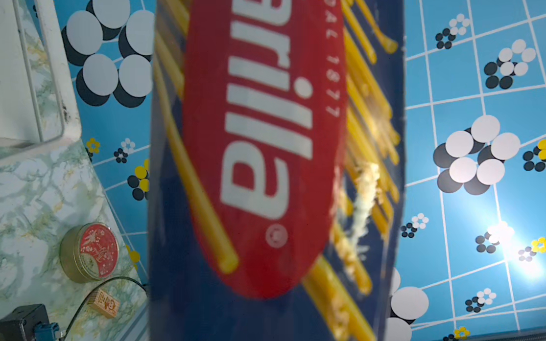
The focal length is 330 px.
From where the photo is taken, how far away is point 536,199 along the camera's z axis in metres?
0.62

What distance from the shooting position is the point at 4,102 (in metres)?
0.16

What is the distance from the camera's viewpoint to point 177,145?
0.06 metres

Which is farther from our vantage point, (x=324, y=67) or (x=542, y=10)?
(x=542, y=10)

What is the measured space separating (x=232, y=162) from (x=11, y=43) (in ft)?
0.60

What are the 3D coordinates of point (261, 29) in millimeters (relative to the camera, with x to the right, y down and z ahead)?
(-2, -24, 61)

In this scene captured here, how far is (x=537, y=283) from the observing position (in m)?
0.67

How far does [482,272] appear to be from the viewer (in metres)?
0.68

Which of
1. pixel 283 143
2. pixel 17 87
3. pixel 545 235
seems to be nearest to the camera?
pixel 283 143

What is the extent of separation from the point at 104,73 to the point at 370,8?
74.1 centimetres

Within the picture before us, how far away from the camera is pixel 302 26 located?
0.06 m

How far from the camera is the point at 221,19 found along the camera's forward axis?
0.06 m

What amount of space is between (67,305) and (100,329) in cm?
8.8

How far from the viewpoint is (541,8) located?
1.808 feet

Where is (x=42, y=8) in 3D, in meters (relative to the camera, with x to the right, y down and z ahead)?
(-0.120, -0.078, 0.171)

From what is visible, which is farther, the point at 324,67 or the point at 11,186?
the point at 11,186

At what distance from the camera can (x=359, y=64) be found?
2.56 inches

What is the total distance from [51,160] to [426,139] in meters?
0.69

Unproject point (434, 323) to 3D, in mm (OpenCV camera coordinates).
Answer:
(356, 316, 719)

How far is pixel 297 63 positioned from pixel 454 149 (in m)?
0.66

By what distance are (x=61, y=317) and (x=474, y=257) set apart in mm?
770

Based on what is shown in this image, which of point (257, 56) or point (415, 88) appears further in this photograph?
point (415, 88)

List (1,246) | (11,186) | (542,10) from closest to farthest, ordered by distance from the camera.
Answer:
(1,246), (11,186), (542,10)
